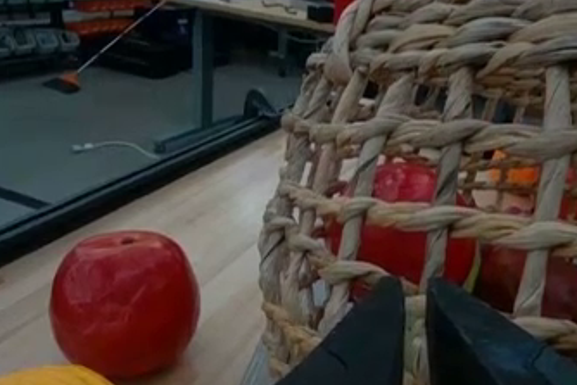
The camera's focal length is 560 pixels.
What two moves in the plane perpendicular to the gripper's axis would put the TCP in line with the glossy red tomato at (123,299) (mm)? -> 143 millimeters left, 90 millimeters down
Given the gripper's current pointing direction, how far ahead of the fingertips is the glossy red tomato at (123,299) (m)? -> 0.166 meters
